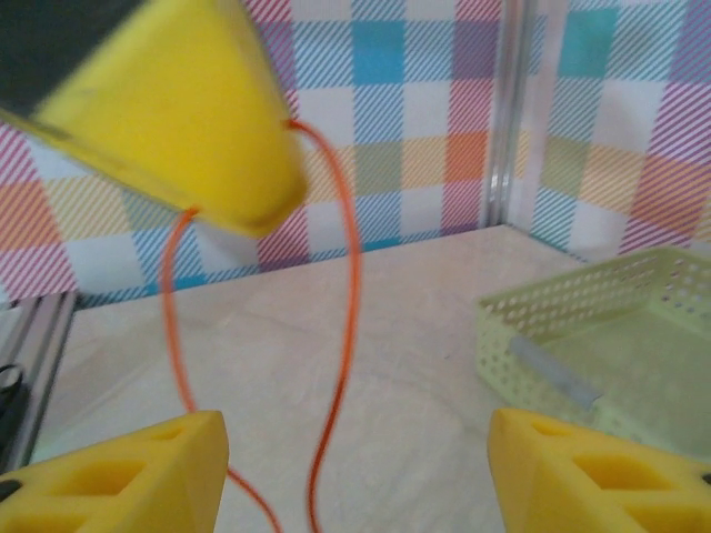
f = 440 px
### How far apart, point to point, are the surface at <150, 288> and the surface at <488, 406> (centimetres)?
About 51.7 centimetres

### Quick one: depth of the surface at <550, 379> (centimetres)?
About 32.0 centimetres

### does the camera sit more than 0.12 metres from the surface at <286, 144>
No

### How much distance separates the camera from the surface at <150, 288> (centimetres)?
About 66.5 centimetres

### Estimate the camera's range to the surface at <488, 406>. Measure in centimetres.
About 39.9 centimetres

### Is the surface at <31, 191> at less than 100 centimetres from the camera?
Yes

